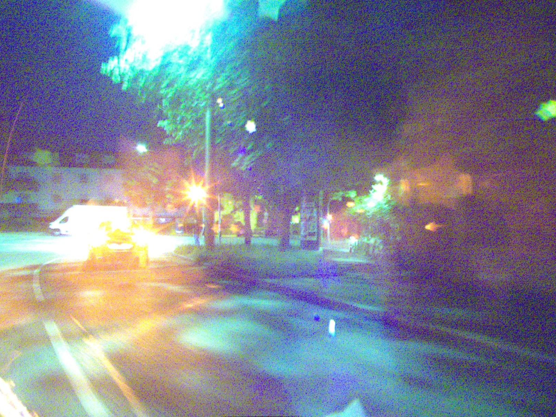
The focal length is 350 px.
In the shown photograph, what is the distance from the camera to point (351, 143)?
34.0 feet

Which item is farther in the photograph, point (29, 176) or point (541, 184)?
point (29, 176)

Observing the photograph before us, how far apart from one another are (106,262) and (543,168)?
10748mm

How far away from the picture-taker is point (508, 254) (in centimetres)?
790

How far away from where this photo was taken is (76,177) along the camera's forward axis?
148ft

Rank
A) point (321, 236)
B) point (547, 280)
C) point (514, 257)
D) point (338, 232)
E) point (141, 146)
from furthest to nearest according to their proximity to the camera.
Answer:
point (338, 232) → point (141, 146) → point (321, 236) → point (514, 257) → point (547, 280)

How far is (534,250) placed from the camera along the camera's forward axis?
24.6 ft

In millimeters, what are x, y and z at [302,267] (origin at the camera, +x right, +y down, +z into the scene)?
(723, 1743, 10542)

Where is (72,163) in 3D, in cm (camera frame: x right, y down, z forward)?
(-2870, -612, 4730)

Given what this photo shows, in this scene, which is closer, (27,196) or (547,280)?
(547,280)

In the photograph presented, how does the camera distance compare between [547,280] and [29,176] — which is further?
[29,176]

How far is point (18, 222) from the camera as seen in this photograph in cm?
4266

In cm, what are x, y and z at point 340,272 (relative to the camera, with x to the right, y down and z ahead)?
(198, 200, 1121)

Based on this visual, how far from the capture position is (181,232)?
5390cm

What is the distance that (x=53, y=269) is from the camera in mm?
11071

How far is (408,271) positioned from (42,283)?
477 inches

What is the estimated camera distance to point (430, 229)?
40.9 ft

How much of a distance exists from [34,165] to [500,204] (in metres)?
53.4

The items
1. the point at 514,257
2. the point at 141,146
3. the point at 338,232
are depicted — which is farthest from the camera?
the point at 338,232

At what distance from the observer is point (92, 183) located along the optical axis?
45.6m

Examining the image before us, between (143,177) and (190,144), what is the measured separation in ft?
69.8

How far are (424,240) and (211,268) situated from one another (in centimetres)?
745

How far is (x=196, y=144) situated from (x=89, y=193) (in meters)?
35.7
